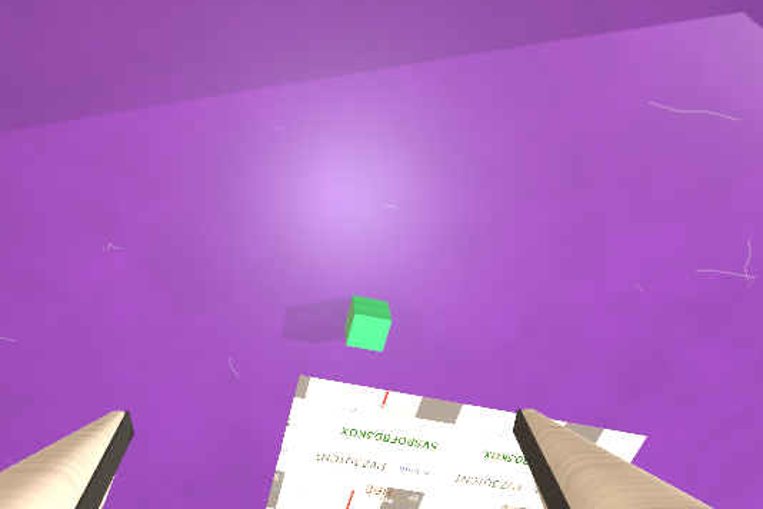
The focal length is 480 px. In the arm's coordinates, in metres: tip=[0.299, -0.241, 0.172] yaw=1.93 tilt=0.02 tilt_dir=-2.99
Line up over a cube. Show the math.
Cube: at (367, 323)
Spot straight below the gripper: (325, 233)
Error right in the picture ≈ 0.020 m
Error up in the picture ≈ -0.038 m
Picture right, in the arm's axes = (cos(yaw), sin(yaw)) = (cos(1.93), sin(1.93)) = (-0.352, 0.936)
Picture up, in the arm's axes = (-sin(yaw), cos(yaw)) = (-0.936, -0.352)
Move = error right × picture right + error up × picture up = 0.020 × (-0.352, 0.936) + (-0.038) × (-0.936, -0.352) = (0.029, 0.032) m
New position = tip + move = (0.299, -0.241) + (0.029, 0.032) = (0.328, -0.209) m
Length of the move = √(0.029² + 0.032²) = 0.043 m
Already lined up (within 0.02 m)? 0.043 ≥ 0.02, so no
